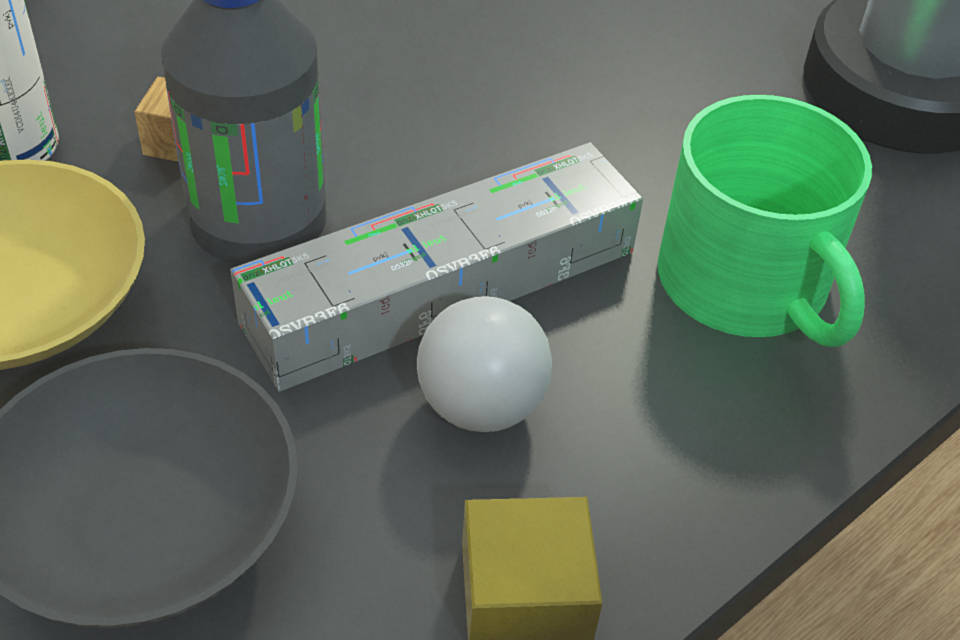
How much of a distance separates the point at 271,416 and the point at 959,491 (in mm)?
1286

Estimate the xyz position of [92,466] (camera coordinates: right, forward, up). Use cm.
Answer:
(-15.9, 52.4, -6.0)

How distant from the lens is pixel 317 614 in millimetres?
489

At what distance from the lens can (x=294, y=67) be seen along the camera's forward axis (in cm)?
54.2

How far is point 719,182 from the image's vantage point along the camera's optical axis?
626 millimetres

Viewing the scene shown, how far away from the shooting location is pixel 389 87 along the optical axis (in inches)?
27.66

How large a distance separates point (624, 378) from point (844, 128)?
0.495 feet

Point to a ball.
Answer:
[484,364]

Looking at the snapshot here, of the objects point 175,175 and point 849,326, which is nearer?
point 849,326

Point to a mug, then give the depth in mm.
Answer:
(755, 249), 553 mm

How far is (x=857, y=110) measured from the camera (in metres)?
0.679

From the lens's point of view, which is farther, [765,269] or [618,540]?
[765,269]

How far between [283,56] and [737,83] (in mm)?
292

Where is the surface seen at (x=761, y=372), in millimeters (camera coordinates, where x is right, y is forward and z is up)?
(127, 580, -24)

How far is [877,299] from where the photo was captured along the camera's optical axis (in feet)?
2.012

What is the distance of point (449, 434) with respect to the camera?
0.548 meters

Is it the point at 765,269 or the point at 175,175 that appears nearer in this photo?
the point at 765,269

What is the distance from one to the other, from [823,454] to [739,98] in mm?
167

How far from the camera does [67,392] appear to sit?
524mm
